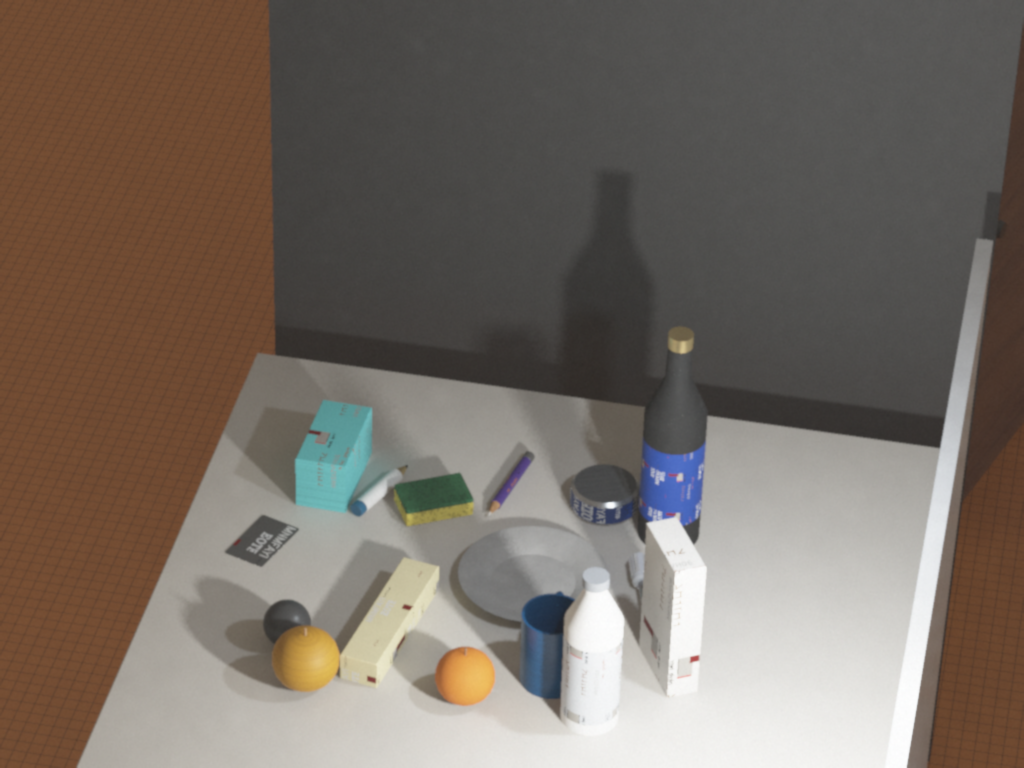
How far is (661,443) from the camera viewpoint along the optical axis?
169.16 inches

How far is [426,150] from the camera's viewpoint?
4615mm

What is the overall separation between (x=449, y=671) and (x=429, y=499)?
13.86 inches

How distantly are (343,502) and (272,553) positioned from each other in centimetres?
11.7

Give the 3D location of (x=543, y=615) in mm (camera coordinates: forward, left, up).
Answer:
(4187, -37, -269)

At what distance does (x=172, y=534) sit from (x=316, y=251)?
82.3 cm

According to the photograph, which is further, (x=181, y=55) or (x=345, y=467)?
(x=181, y=55)

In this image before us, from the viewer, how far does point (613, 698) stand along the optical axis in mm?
4106

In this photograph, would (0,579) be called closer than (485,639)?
No

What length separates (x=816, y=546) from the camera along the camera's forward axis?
440.8 centimetres

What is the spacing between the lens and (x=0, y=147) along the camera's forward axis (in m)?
6.252

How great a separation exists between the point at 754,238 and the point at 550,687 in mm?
738

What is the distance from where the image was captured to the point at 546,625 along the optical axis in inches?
165.26

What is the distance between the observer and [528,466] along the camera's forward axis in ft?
14.797

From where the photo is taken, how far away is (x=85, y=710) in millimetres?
5099

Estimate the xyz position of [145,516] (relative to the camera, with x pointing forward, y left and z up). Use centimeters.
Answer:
(545.0, 55.4, -20.0)

